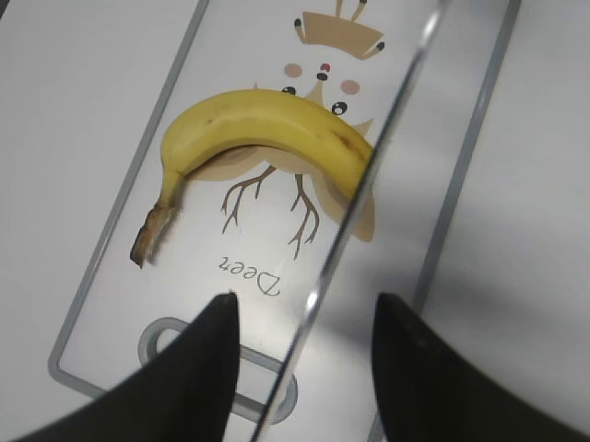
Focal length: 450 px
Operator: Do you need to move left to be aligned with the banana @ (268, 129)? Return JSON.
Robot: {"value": true}
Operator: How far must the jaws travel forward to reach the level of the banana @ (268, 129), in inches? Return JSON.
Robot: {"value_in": 7.4}
